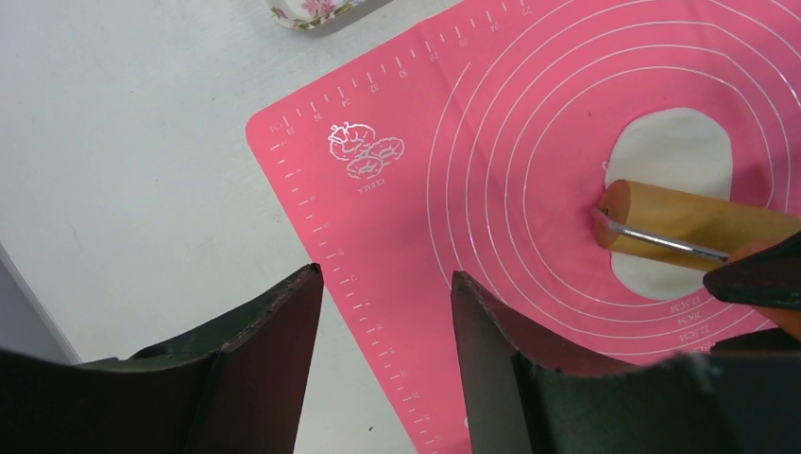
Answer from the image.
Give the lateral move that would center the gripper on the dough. Right by 16.7 cm
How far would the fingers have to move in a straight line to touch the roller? ~17.7 cm
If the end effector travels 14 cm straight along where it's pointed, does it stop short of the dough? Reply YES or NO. NO
